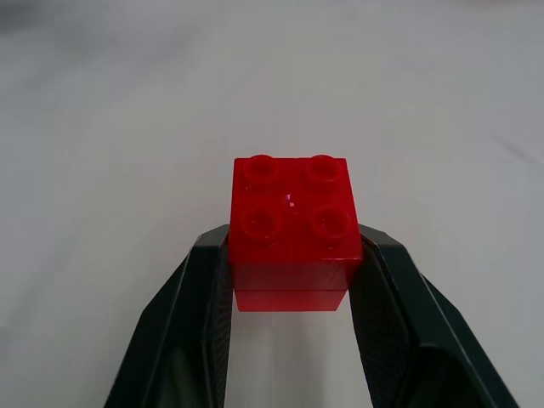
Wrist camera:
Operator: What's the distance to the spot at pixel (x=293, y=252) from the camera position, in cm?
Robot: 7.6 cm
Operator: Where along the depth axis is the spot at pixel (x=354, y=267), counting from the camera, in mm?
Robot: 78 mm
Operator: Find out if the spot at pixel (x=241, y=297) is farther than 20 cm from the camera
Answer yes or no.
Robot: No
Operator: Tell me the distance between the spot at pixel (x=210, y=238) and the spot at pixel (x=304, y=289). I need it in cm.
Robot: 2.9 cm
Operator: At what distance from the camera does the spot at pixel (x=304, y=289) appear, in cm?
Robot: 8.9 cm
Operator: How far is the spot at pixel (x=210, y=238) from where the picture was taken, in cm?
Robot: 7.9 cm
